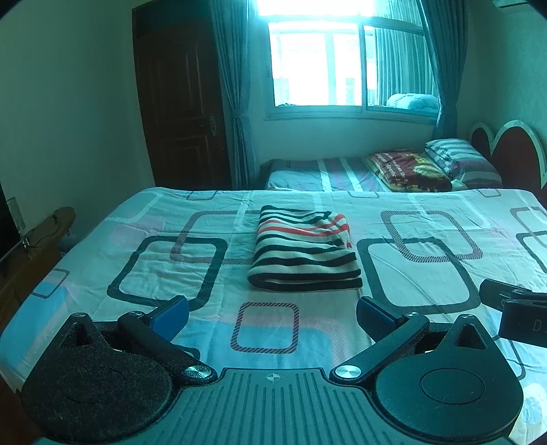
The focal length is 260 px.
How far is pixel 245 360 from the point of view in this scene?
0.36 m

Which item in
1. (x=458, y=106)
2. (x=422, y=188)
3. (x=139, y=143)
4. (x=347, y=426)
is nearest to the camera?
(x=347, y=426)

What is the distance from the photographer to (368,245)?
0.59 meters

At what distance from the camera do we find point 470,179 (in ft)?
4.48

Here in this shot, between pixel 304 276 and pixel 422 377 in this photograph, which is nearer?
pixel 422 377

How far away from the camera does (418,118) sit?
188.9 cm

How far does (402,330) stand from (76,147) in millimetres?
2115

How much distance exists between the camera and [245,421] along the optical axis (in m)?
0.05

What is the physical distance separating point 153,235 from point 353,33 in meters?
2.35

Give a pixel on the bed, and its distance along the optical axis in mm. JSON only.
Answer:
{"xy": [85, 273], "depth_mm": 521}

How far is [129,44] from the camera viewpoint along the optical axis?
1.60 m

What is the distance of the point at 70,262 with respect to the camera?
545mm

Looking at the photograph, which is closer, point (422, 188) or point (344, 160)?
point (422, 188)

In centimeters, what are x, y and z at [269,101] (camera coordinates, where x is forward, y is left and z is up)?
(195.8, 4.2, 115.4)

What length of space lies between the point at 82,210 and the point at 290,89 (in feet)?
6.65

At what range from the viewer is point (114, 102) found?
1677 millimetres

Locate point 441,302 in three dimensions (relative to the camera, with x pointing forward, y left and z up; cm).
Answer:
(41.3, -32.5, -12.7)

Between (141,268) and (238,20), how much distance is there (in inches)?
78.33
